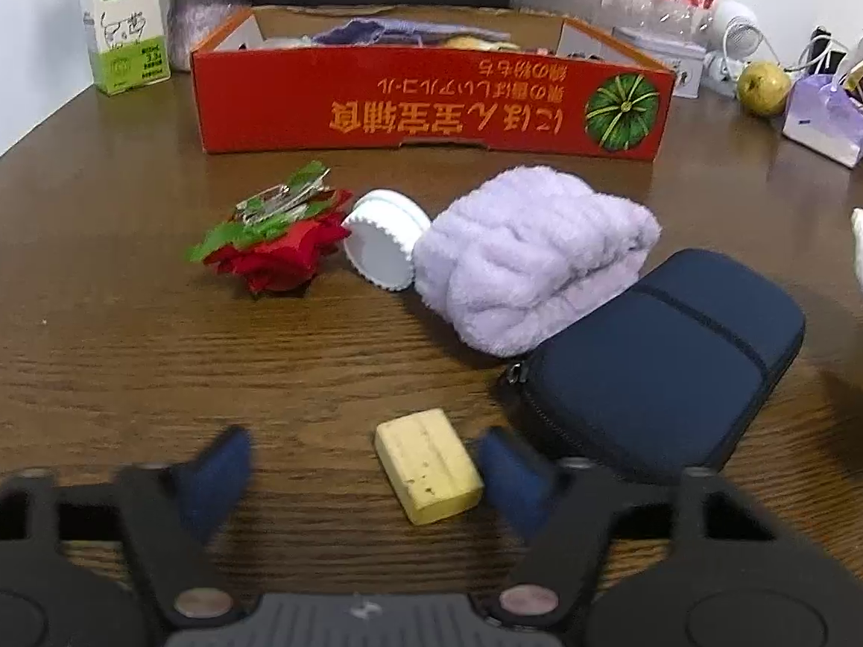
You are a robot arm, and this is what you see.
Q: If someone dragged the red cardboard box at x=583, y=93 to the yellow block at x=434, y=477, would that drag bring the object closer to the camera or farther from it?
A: closer
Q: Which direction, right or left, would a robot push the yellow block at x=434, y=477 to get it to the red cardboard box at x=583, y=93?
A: right
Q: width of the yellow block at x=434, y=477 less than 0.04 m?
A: yes
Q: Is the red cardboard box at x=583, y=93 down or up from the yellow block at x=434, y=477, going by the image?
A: up
